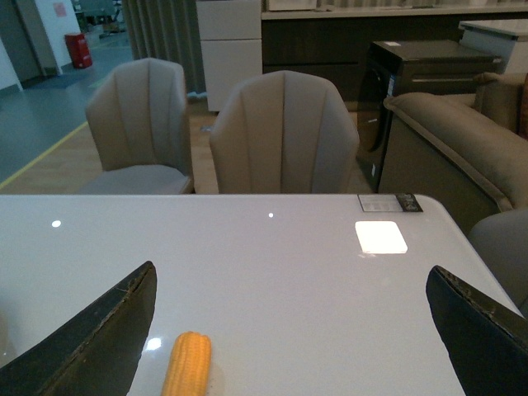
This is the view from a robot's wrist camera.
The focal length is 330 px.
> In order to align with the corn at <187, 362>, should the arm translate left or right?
left
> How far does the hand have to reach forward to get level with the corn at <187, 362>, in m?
0.162 m
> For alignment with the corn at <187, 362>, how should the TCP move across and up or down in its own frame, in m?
left by 0.099 m and down by 0.288 m
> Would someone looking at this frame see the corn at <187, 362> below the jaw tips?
yes
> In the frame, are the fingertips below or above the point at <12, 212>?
below
